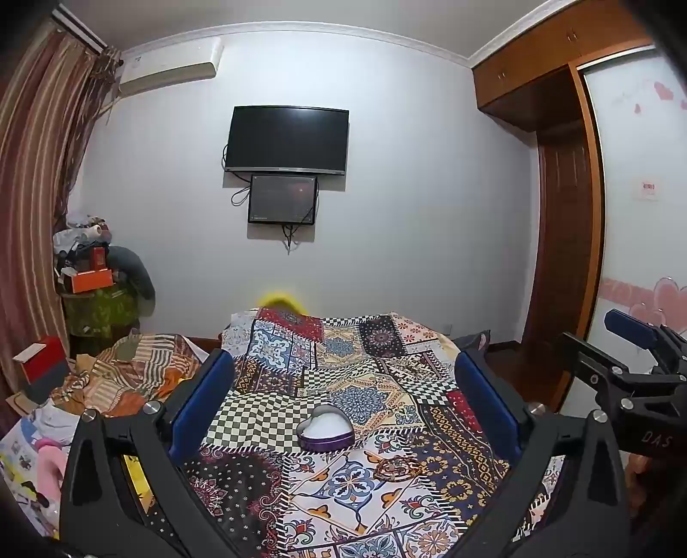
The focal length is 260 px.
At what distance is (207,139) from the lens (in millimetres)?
1360

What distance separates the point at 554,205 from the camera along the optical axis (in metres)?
1.608

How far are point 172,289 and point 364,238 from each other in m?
1.313

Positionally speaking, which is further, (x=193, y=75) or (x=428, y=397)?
(x=193, y=75)

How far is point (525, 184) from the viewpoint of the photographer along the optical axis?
5.928 feet

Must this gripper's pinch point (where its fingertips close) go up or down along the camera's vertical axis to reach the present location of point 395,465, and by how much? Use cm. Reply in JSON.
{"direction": "down", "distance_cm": 24.4}

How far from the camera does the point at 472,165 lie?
169.3cm

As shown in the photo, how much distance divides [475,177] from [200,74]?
2.140 meters

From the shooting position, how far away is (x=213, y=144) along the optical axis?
1.374m

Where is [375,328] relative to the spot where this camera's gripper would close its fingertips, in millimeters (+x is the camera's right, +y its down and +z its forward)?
(121, 165, 881)

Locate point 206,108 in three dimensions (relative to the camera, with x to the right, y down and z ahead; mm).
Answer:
(-914, -1117, 1312)

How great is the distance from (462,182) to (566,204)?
36.52 inches

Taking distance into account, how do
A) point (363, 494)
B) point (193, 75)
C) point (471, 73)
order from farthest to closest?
point (471, 73) > point (193, 75) > point (363, 494)

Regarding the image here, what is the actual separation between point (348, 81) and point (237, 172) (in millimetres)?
971

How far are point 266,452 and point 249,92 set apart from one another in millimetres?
1867

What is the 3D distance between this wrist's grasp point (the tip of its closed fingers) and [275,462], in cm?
35.6

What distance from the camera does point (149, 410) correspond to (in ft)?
0.203

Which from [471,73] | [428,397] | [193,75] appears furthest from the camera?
[471,73]

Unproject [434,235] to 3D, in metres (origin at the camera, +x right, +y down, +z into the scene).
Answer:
(0.618, -0.282, 1.733)

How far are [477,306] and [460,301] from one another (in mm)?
192

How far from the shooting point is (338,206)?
1.590 m

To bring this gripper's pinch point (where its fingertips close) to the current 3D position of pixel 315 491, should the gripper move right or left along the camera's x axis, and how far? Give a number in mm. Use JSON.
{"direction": "left", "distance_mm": 41}

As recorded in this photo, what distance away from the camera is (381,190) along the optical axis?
161.6 centimetres

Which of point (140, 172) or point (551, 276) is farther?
point (551, 276)

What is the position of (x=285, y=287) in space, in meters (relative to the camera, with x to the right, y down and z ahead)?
(-0.367, 0.069, 1.622)

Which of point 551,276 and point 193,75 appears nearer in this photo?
point 193,75

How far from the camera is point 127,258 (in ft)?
3.881
